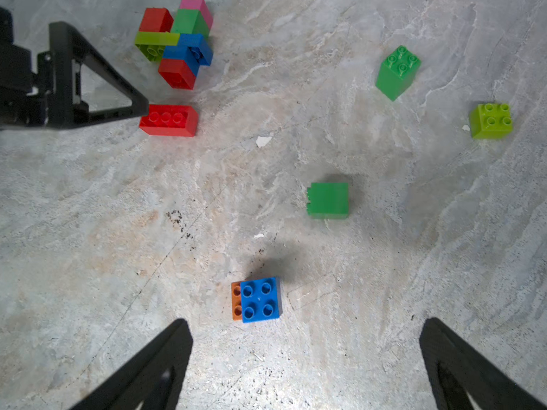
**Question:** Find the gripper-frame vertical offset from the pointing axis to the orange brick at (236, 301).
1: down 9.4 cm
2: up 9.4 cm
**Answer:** 1

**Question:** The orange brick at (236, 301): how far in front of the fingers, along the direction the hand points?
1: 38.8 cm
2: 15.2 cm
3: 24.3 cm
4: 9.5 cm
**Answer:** 4

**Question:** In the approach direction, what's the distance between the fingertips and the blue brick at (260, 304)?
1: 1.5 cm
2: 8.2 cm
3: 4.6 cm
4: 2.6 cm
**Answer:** 2

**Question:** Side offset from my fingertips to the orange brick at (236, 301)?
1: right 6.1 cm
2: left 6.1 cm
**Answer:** 2

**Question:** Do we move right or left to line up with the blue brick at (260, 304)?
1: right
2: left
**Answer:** 2

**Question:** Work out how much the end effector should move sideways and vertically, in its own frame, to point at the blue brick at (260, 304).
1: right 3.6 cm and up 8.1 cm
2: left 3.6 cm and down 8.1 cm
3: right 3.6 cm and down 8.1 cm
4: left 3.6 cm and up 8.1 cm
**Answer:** 2

